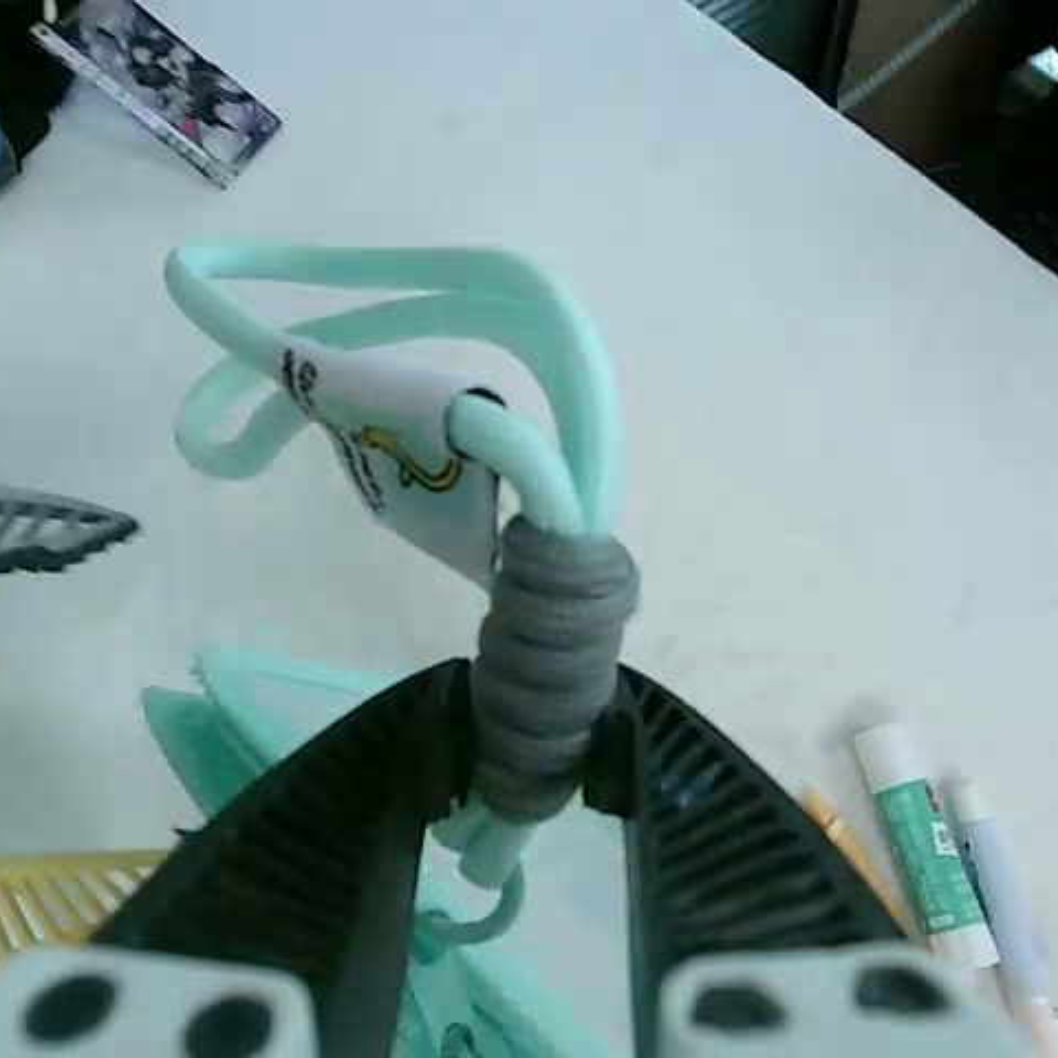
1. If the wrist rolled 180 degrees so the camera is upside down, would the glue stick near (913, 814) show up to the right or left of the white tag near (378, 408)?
left
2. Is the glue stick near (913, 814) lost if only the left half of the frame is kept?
yes
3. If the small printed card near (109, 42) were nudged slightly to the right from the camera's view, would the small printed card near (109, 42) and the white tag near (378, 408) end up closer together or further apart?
closer together
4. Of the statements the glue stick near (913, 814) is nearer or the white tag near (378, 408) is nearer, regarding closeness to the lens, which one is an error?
the glue stick is nearer
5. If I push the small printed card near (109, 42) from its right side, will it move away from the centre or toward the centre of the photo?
away from the centre
